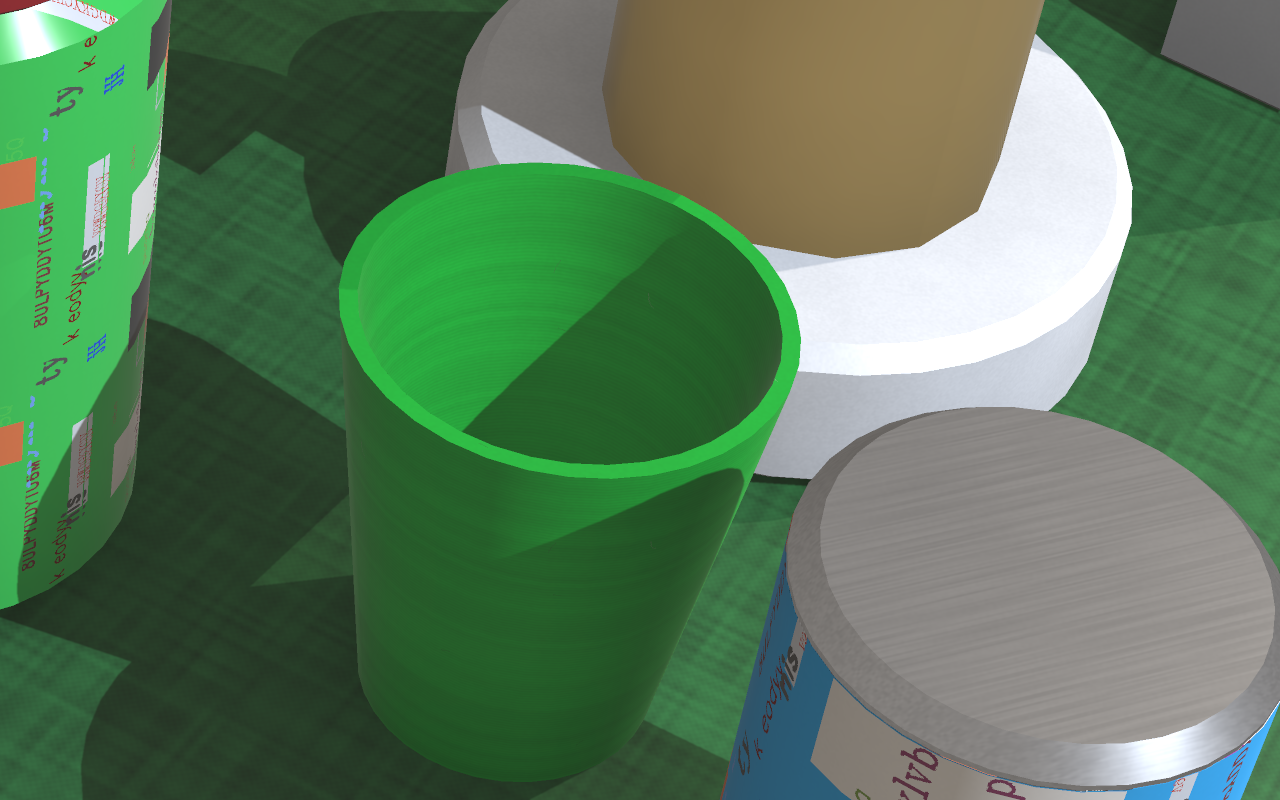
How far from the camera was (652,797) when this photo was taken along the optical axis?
615mm

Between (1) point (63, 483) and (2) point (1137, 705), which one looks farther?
(1) point (63, 483)

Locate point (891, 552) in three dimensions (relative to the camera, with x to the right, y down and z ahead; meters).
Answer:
(0.036, 0.022, 0.509)

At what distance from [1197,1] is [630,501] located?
27.5 cm

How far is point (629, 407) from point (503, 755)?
6.4 centimetres

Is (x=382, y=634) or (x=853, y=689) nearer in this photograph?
(x=853, y=689)

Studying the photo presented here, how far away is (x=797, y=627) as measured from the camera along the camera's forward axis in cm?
50.4

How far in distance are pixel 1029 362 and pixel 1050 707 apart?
189 mm

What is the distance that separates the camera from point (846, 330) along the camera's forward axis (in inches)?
25.86

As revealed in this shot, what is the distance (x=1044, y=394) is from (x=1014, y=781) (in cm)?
20.8

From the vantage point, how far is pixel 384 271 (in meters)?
0.587

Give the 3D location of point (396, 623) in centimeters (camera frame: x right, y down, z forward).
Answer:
(-4.0, 3.7, 59.3)

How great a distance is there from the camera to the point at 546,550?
0.562m

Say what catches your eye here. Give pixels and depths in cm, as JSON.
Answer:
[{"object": "cup", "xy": [560, 362], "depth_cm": 62.1}]

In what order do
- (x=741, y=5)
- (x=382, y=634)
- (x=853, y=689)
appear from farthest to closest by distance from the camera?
(x=741, y=5)
(x=382, y=634)
(x=853, y=689)

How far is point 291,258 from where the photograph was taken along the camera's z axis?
0.701m

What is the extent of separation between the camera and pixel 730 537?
26.12 inches

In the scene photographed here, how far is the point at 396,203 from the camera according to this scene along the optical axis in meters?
0.587
